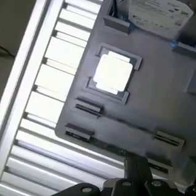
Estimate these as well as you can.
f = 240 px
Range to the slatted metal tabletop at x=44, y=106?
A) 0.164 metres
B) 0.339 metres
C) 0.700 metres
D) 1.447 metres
B)

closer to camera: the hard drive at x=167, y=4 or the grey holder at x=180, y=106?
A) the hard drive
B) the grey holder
A)

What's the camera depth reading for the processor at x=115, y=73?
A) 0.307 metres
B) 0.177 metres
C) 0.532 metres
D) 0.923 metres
A)

